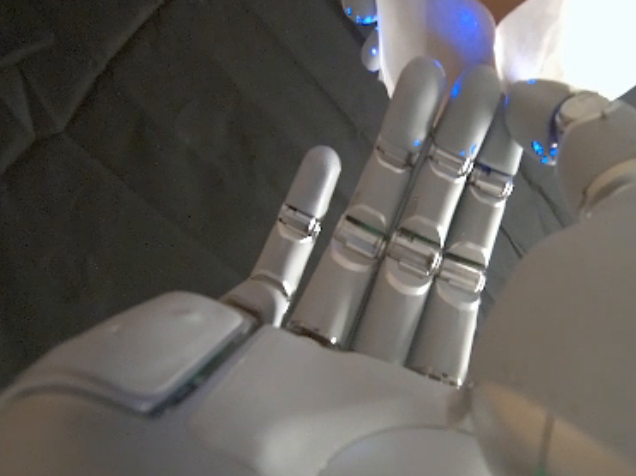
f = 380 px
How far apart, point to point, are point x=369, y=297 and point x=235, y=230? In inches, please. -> From point x=369, y=297 to point x=235, y=230 it is 21.1 in.
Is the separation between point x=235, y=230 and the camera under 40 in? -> yep
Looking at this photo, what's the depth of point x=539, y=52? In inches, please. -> From the lens, point x=539, y=52 is about 4.3 in away.
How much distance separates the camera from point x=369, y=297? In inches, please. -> The distance from the camera to point x=369, y=297 comes out to 4.4 in.
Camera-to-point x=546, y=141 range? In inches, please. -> Point x=546, y=141 lies at roughly 3.6 in from the camera.
